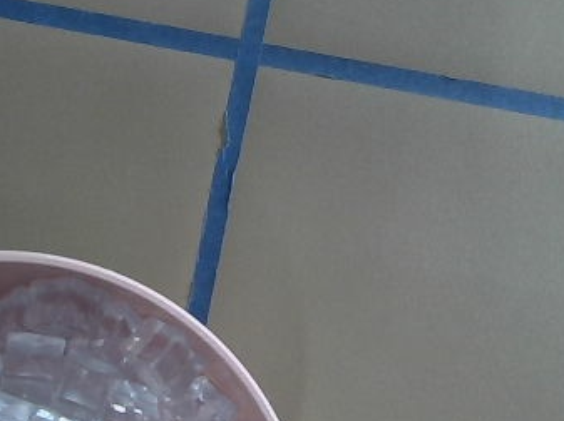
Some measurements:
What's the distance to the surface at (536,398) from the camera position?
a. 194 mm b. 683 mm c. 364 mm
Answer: c
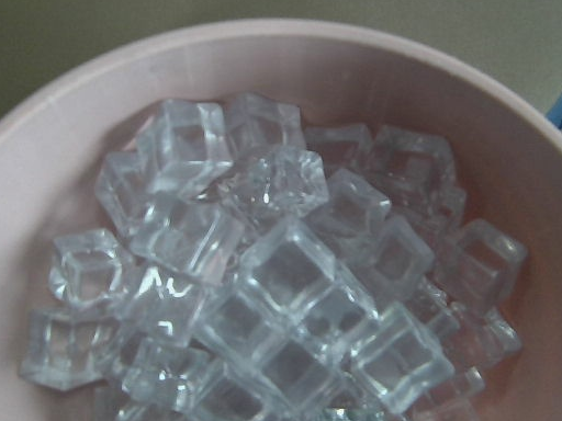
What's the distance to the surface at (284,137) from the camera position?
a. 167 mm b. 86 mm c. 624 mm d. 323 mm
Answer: a
